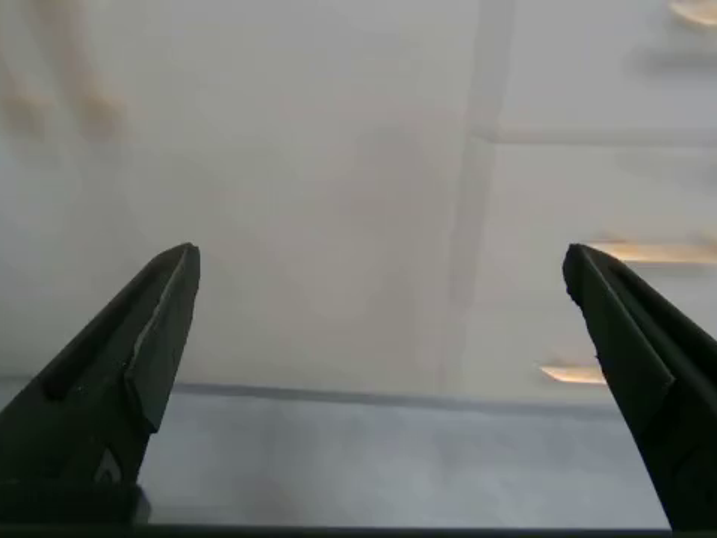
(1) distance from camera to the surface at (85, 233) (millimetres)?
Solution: 567 millimetres
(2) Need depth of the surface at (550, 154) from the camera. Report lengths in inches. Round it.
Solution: 19 inches
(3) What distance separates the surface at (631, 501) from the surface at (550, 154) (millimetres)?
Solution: 530 millimetres
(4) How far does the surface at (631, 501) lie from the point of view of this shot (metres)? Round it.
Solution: 0.70 metres
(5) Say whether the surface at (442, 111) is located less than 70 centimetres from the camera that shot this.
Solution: yes
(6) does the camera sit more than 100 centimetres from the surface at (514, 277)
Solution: no
